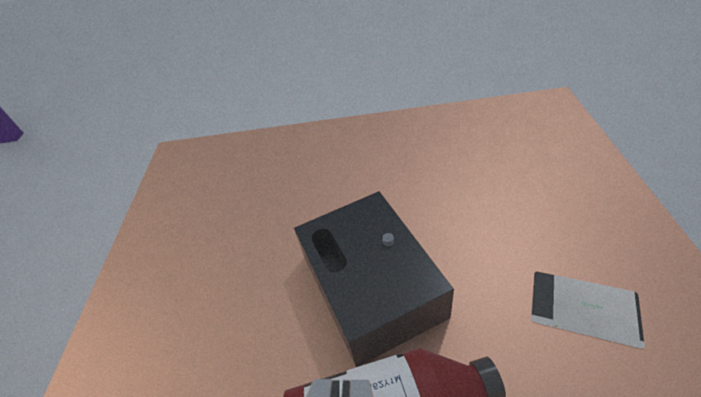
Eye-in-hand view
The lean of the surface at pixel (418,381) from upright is 86°.
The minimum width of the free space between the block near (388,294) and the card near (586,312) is 6.9 centimetres.
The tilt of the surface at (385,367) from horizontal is 37°.
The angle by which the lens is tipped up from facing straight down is 44°.
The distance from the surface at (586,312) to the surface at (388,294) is 17.8 centimetres.
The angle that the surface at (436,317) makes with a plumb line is 0°.
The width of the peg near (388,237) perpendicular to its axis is 1.0 centimetres.
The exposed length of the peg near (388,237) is 0.6 centimetres.
